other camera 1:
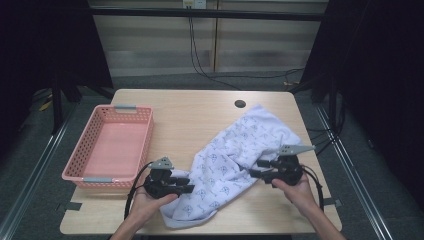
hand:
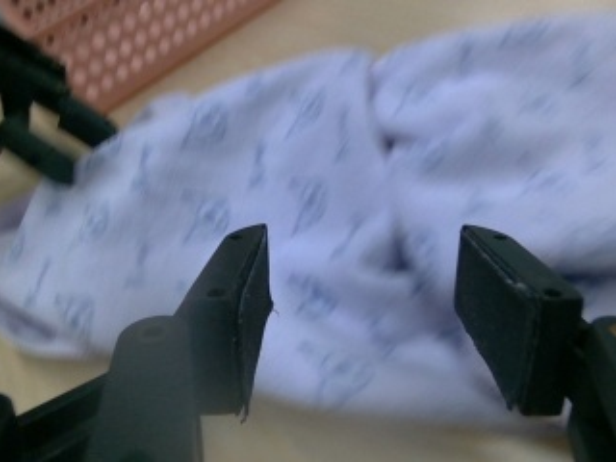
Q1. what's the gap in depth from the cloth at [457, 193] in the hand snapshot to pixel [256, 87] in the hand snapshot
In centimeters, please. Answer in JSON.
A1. {"estimate_cm": 3.9}

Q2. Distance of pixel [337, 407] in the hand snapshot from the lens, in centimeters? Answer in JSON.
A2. {"estimate_cm": 15.5}

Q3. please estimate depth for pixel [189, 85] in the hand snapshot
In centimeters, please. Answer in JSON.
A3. {"estimate_cm": 36.5}

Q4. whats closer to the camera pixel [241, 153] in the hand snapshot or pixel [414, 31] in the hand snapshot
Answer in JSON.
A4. {"estimate": "pixel [241, 153] in the hand snapshot"}

